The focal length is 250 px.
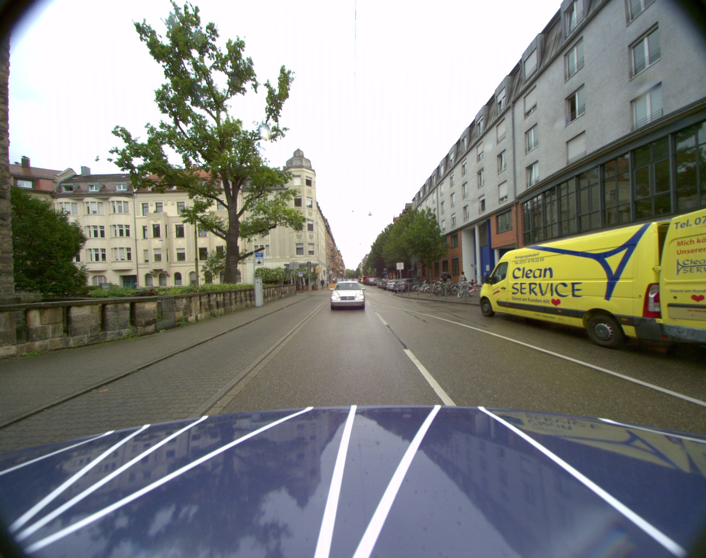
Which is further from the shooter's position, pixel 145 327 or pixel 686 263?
pixel 145 327

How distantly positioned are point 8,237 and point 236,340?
6.93 m

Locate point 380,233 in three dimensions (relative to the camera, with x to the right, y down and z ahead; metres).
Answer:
(6.29, -11.63, 59.95)

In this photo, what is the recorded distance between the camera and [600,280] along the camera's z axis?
5.16 metres

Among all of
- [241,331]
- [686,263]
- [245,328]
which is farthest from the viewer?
[245,328]

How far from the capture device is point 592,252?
17.7ft

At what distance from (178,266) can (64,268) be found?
3145 cm

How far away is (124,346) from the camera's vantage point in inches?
252

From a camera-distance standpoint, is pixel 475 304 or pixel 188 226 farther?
pixel 188 226

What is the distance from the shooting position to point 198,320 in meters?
9.43

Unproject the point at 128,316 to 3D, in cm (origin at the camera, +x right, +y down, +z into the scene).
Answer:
(-619, 96, 679)

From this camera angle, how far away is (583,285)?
550cm

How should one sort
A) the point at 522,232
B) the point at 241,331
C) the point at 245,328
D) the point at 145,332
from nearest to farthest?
the point at 145,332
the point at 241,331
the point at 245,328
the point at 522,232

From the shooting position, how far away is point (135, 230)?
37825 millimetres

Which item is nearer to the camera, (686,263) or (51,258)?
(686,263)

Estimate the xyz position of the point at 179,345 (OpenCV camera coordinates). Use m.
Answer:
(-4.58, 1.67, 6.50)

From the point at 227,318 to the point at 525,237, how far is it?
21.5 metres

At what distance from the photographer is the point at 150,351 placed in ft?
19.7

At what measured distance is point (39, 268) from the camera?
1047cm

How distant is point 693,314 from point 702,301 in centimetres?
22

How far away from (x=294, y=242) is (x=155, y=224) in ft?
68.8

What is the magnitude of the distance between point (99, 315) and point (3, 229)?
400 centimetres

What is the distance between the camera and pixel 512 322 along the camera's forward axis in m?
8.81
